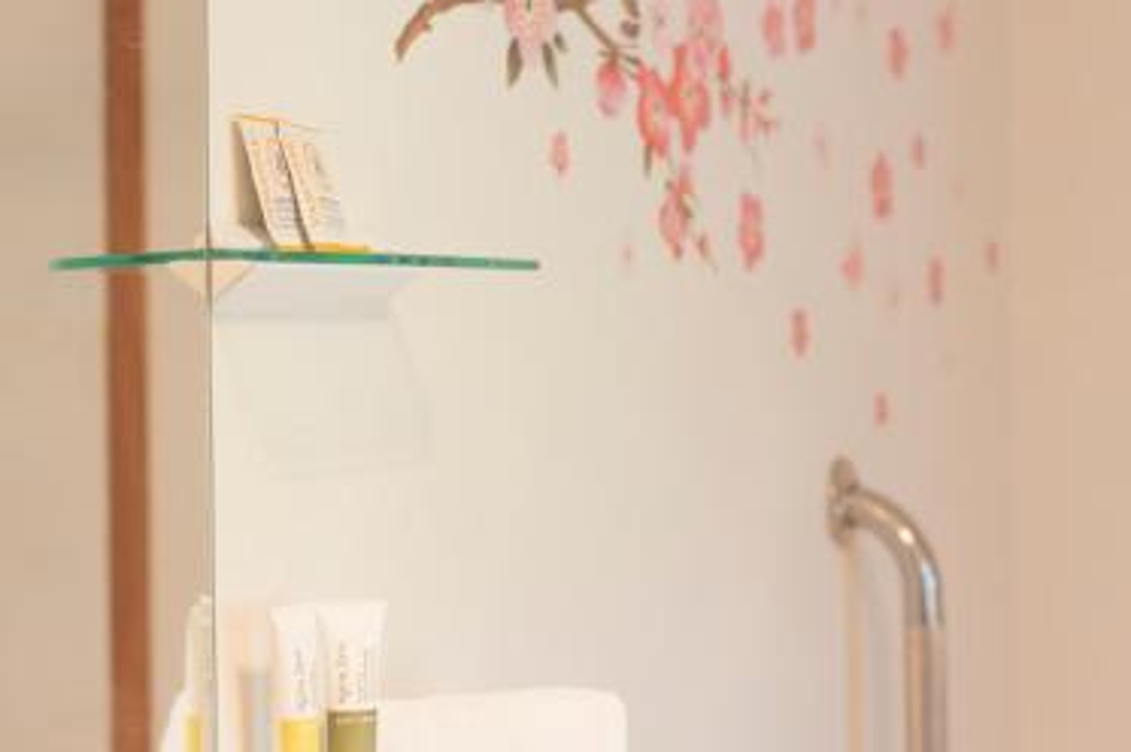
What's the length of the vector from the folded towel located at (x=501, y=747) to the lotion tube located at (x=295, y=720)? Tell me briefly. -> Approximately 0.15 m.
